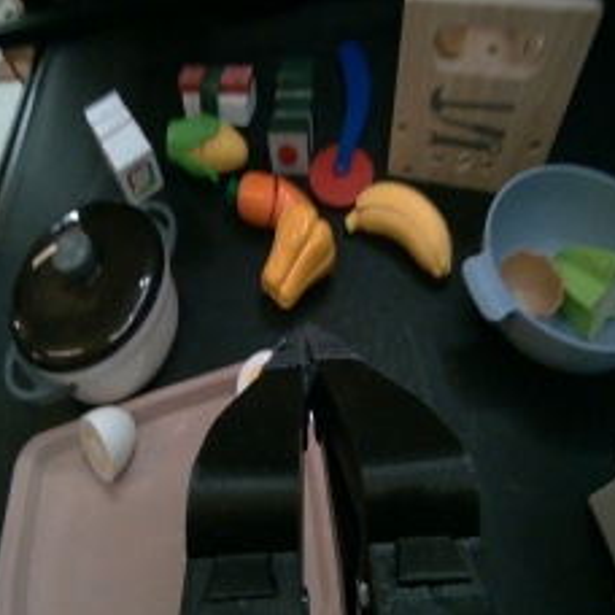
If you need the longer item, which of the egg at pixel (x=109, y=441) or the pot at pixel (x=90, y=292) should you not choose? The egg
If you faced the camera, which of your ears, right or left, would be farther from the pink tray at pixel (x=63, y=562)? Left
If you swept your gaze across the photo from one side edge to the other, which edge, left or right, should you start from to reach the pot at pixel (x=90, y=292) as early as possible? Left
